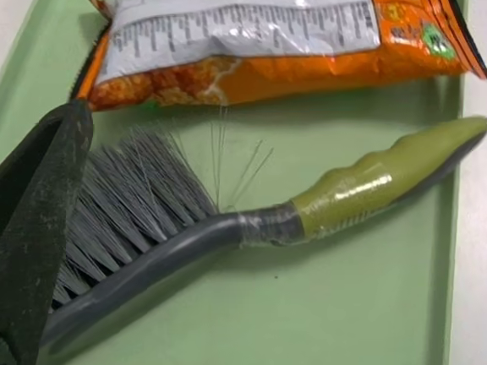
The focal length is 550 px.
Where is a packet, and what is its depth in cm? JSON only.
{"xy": [238, 36], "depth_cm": 27.6}
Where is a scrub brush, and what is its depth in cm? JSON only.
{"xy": [148, 225], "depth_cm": 24.9}
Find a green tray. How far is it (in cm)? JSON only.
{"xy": [298, 339], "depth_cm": 26.8}
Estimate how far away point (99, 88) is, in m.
0.272
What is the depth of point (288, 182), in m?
0.302
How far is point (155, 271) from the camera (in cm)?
24.0
